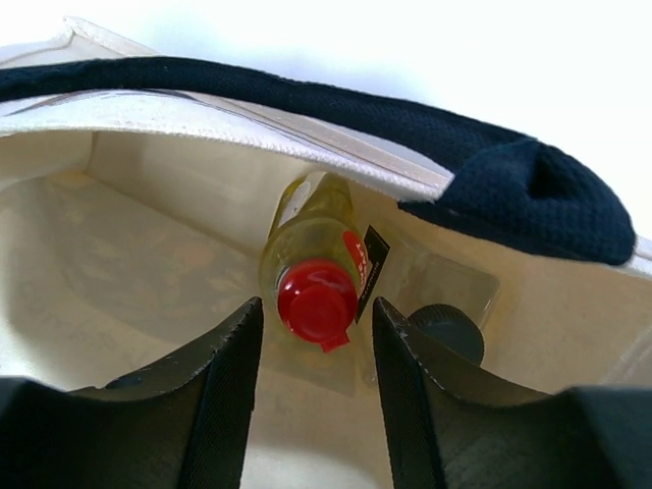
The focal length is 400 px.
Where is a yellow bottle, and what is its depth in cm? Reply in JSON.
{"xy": [313, 262], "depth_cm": 14.8}
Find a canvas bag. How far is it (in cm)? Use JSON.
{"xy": [585, 331], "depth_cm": 13.6}
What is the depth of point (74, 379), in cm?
15.7
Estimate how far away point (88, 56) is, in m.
0.290
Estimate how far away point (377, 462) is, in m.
0.167
